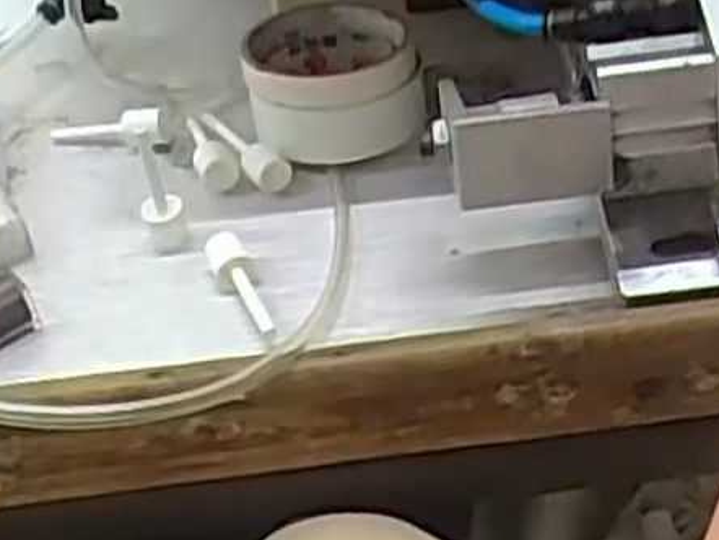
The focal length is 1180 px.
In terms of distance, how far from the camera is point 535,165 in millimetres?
456

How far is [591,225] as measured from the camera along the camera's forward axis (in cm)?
54.7

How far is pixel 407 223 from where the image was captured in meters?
0.561

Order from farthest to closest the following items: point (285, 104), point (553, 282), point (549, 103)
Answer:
point (285, 104) > point (553, 282) > point (549, 103)

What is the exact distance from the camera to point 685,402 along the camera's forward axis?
50.8 cm

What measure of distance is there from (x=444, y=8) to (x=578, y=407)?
0.298 meters

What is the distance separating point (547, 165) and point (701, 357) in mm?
110

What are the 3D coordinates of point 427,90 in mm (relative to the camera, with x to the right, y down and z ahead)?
(34, -90, 595)

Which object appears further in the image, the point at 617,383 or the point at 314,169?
the point at 314,169

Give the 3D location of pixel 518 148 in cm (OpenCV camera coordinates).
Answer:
(6.1, -4.6, 45.1)

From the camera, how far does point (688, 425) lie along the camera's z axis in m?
0.521

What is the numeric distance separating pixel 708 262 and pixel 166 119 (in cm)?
30.5

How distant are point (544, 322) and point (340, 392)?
0.090 metres

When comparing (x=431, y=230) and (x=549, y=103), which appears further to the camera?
(x=431, y=230)

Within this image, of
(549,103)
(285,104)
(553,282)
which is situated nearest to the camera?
(549,103)

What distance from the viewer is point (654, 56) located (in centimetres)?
46.1

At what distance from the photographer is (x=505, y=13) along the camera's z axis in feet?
1.770

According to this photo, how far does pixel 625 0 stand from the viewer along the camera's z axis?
1.539 ft

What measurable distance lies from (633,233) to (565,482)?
12.5 centimetres

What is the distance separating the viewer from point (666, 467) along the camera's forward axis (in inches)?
21.39

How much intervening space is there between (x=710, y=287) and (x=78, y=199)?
12.42 inches

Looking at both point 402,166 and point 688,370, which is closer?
point 688,370

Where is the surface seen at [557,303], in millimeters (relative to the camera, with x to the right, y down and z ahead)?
(85, 14, 508)
